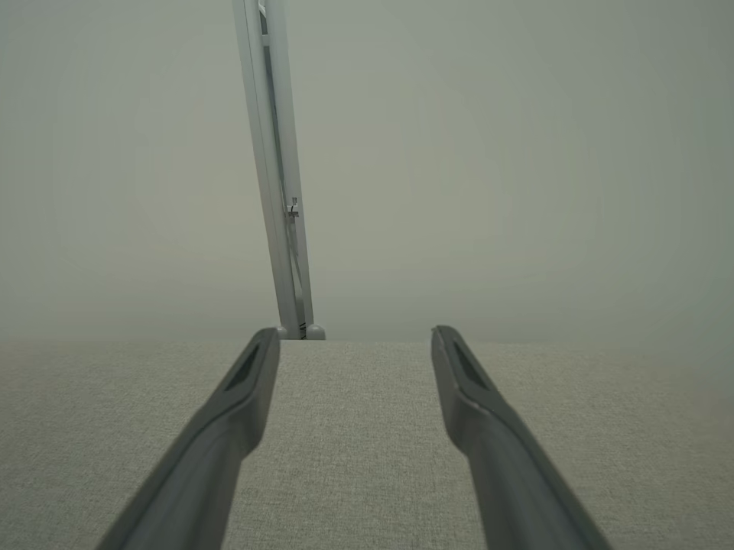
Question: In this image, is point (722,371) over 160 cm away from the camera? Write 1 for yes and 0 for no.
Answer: 0

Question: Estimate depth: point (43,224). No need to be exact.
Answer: 76 cm

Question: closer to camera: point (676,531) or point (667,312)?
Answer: Point (676,531)

